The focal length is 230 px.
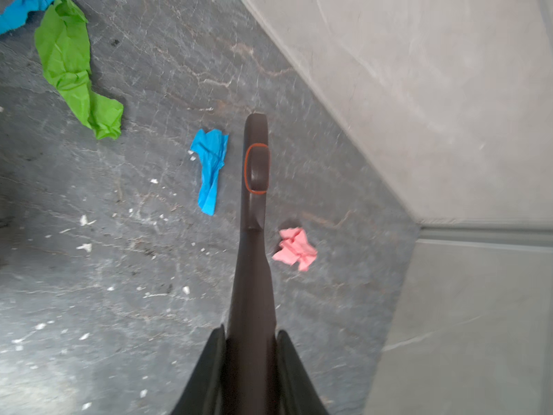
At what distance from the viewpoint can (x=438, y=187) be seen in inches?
18.77

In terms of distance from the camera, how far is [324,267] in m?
0.384

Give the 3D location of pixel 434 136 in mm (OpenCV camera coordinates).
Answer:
(241, -103, 394)

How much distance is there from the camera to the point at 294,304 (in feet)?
1.139

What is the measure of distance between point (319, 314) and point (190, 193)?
26.3cm

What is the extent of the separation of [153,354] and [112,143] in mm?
216

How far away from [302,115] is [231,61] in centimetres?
12.9

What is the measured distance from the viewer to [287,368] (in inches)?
2.74

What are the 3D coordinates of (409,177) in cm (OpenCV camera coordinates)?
(25.2, -5.5, 48.4)

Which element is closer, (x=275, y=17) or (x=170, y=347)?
(x=170, y=347)

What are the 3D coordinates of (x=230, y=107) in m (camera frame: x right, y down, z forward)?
(-0.063, -0.124, 0.302)

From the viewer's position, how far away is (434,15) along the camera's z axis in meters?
0.279

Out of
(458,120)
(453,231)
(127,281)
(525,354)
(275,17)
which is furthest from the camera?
(453,231)

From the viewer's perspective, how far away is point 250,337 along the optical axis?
0.077 m

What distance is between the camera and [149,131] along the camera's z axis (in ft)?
0.804

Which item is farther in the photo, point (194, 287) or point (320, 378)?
point (320, 378)

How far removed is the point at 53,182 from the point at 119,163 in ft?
0.193

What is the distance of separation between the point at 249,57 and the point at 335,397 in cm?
50.2

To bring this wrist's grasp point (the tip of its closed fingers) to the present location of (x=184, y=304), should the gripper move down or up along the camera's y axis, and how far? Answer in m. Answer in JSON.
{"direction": "down", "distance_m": 0.054}

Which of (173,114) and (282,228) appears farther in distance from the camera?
(282,228)

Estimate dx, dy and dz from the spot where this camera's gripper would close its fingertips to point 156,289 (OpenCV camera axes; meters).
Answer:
(-0.121, 0.034, 0.149)

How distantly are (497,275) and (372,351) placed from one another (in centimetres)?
25.6

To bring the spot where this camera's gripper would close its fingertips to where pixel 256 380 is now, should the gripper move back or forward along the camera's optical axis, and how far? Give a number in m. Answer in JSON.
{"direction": "back", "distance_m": 0.027}

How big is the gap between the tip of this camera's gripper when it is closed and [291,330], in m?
0.278

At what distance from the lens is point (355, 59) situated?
1.142 ft

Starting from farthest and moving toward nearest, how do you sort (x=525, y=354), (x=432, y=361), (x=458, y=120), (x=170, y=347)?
(x=432, y=361)
(x=525, y=354)
(x=458, y=120)
(x=170, y=347)

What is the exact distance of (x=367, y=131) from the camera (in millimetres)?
438
